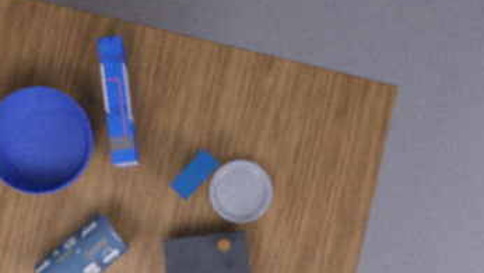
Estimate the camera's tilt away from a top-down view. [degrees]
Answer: 9 deg
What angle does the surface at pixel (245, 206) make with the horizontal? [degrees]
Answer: 1 deg
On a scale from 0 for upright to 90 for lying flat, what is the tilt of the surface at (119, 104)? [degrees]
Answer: 90 deg
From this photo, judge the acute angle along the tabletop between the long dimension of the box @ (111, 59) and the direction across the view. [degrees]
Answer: 82 deg
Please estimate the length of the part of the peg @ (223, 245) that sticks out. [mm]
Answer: 46 mm
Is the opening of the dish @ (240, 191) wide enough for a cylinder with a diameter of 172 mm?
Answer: no
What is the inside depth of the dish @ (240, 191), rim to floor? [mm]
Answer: 12 mm
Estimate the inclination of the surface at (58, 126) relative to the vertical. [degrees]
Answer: 90 deg
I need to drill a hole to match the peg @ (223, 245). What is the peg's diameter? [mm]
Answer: 15 mm
